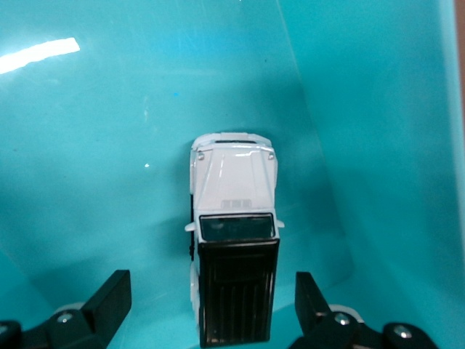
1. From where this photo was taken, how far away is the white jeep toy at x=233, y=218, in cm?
About 15.7 cm
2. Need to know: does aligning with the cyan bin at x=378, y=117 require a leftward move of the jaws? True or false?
False
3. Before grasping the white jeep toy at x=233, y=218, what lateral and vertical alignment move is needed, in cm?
Right 1.1 cm, up 3.6 cm
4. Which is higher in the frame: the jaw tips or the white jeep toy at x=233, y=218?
The white jeep toy at x=233, y=218
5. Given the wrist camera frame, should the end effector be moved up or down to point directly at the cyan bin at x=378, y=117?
Up
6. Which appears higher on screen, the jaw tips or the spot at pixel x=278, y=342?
The jaw tips
